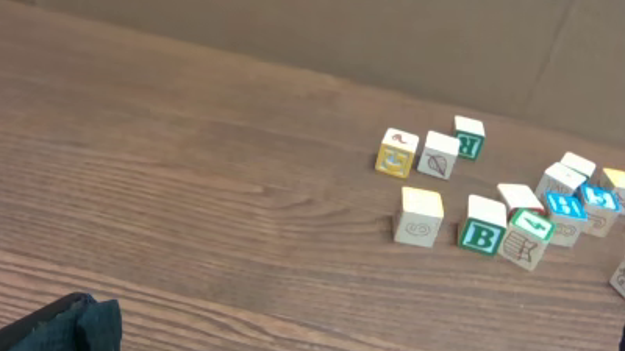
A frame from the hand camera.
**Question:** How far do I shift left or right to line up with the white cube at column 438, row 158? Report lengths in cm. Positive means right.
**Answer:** +7.7

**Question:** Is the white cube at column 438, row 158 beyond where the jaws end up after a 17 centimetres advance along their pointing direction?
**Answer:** Yes

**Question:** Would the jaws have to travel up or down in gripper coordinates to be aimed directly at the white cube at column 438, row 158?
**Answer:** down

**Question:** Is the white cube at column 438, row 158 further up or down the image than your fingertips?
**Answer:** Up

